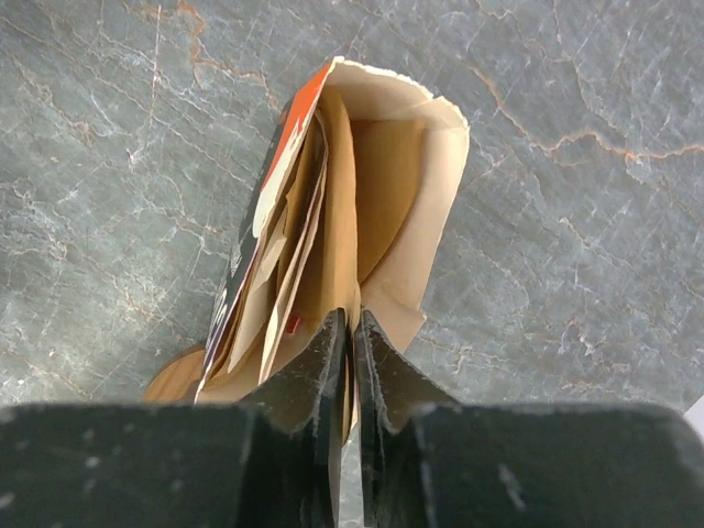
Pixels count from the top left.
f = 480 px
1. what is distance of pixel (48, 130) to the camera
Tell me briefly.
The range from the camera to pixel (48, 130) is 24.8 cm.
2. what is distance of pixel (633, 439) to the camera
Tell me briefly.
The range from the camera to pixel (633, 439) is 3.3 cm.
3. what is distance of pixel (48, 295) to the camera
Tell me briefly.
The range from the camera to pixel (48, 295) is 26.6 cm.
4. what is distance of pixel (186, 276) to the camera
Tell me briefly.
The range from the camera to pixel (186, 276) is 28.2 cm.
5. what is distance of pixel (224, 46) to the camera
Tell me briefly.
The range from the camera to pixel (224, 46) is 26.0 cm.
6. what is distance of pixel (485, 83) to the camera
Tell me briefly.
The range from the camera to pixel (485, 83) is 30.0 cm.
